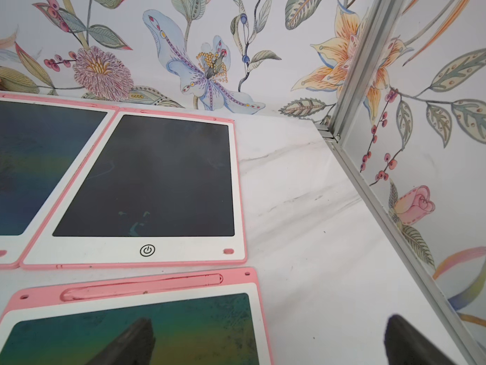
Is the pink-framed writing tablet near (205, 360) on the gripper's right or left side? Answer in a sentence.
The pink-framed writing tablet near (205, 360) lies to the gripper's left.
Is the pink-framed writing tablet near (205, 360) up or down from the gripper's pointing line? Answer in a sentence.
In the gripper's frame, pointing straight at the pink-framed writing tablet near (205, 360) requires the gripper to move down.
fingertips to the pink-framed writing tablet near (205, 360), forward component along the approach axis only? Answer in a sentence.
Measured along the approach axis, the fingertips are short of the pink-framed writing tablet near (205, 360) by 4.2 centimeters.
